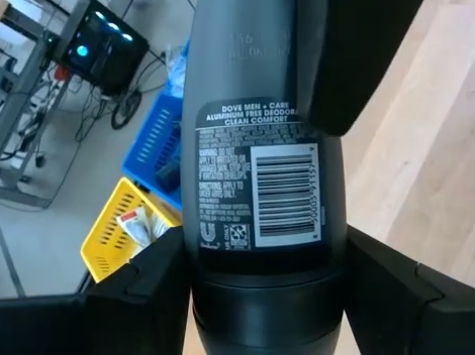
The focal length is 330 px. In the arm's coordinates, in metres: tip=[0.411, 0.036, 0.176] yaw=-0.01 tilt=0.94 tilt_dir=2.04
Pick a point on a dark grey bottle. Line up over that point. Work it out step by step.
Dark grey bottle: pixel (267, 184)
Where the gripper would land: (263, 233)
Error right in the image ≈ 0.018 m
Error up in the image ≈ 0.001 m
Image right, in the arm's axes = (cos(yaw), sin(yaw)) = (cos(-0.01), sin(-0.01)) = (1.000, -0.010)
Image up, in the arm's axes = (-sin(yaw), cos(yaw)) = (0.010, 1.000)
Move = error right * image right + error up * image up = 0.018 * (1.000, -0.010) + 0.001 * (0.010, 1.000) = (0.018, 0.001) m
Goal = tip + move = (0.411, 0.036) + (0.018, 0.001) = (0.429, 0.037) m
Distance to move = sqrt(0.018^2 + 0.001^2) = 0.018 m
Lined up before moving (within 0.02 m)? 0.018 < 0.02, so yes
